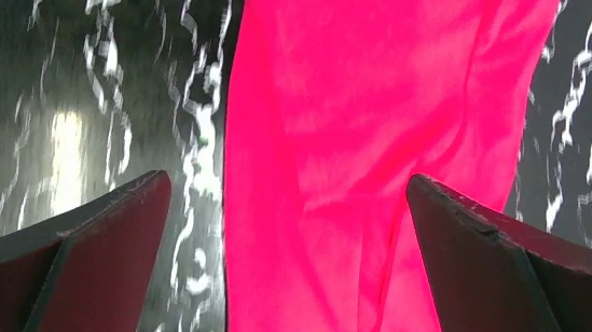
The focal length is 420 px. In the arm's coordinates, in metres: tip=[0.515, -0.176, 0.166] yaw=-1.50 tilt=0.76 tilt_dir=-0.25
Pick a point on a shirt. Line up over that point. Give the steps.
Shirt: at (379, 84)
Going straight down, the gripper lands at: (229, 127)
Gap right in the picture: about 0.108 m
Gap up in the picture: about 0.029 m
Picture right, in the arm's axes = (cos(yaw), sin(yaw)) = (cos(-1.50), sin(-1.50)) = (0.071, -0.997)
Picture up, in the arm's axes = (-sin(yaw), cos(yaw)) = (0.997, 0.071)
Move = gap right * picture right + gap up * picture up = 0.108 * (0.071, -0.997) + 0.029 * (0.997, 0.071) = (0.037, -0.106) m
Target = tip + move = (0.515, -0.176) + (0.037, -0.106) = (0.552, -0.282) m
Length of the move = sqrt(0.037^2 + (-0.106)^2) = 0.112 m
Lined up before the move (within 0.02 m)? 0.112 >= 0.02, so no
